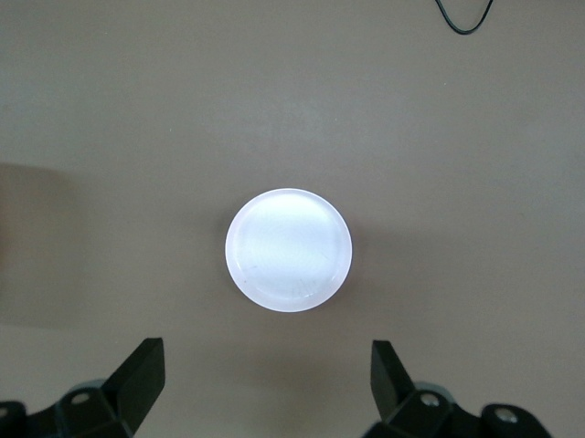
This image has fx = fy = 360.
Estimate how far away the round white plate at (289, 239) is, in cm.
53.0
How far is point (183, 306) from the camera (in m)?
0.557
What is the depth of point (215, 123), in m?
0.514
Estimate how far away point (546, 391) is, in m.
0.553
